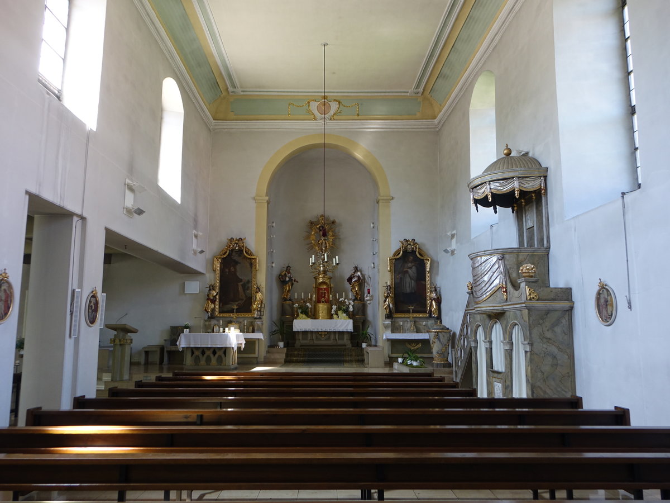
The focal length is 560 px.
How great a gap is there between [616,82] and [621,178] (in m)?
1.44

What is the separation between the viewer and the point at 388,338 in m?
14.3

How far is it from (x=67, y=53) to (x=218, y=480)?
24.0 feet

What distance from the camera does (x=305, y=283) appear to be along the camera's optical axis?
17547 millimetres

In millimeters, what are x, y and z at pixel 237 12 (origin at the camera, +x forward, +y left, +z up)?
(11422, 1998, 4907)

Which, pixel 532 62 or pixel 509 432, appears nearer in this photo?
pixel 509 432

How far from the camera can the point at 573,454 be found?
2.86 m

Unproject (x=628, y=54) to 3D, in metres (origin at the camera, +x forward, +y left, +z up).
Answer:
(8.02, -4.23, 2.84)

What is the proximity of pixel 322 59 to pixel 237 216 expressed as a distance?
477 centimetres

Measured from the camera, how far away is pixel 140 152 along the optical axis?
9.88 meters

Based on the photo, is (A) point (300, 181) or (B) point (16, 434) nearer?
(B) point (16, 434)

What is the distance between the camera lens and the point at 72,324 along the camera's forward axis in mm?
7203

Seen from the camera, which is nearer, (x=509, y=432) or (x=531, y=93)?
(x=509, y=432)

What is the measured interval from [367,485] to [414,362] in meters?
8.85

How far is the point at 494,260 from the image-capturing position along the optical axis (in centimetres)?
813

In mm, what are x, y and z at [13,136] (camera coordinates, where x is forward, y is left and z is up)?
(5867, 3391, 1215)

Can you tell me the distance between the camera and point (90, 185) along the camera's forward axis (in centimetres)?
771

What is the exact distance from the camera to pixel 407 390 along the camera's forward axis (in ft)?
19.3

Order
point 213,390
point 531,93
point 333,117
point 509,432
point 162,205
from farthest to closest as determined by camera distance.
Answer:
point 333,117
point 162,205
point 531,93
point 213,390
point 509,432

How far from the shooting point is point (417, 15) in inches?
456

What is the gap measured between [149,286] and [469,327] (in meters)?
9.09

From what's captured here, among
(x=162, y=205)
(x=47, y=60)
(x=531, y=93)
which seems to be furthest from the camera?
(x=162, y=205)

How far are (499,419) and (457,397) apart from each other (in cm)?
131
